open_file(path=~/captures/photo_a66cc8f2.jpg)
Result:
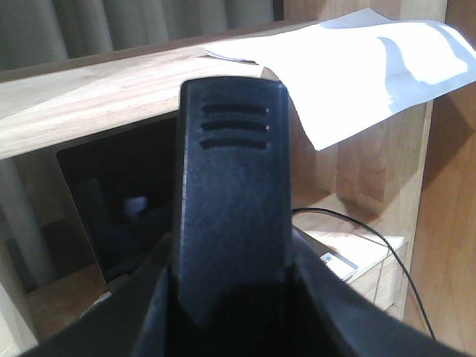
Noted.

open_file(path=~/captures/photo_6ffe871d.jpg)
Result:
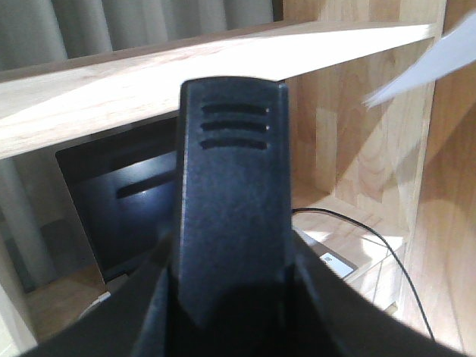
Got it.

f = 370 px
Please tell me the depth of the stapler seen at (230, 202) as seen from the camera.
Approx. 10.0 centimeters.

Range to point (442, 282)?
Approx. 64.4 centimeters.

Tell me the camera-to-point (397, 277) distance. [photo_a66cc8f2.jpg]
Approx. 65.3 centimeters.

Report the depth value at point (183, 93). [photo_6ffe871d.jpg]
Approx. 10.0 centimeters.

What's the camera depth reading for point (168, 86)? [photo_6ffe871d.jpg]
Approx. 30.1 centimeters.

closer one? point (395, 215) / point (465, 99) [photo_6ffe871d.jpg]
Point (465, 99).

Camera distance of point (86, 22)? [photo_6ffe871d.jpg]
Approx. 56.7 centimeters.

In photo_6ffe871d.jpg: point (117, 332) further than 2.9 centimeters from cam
Yes.

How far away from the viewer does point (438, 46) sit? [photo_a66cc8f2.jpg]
Approx. 42.7 centimeters.

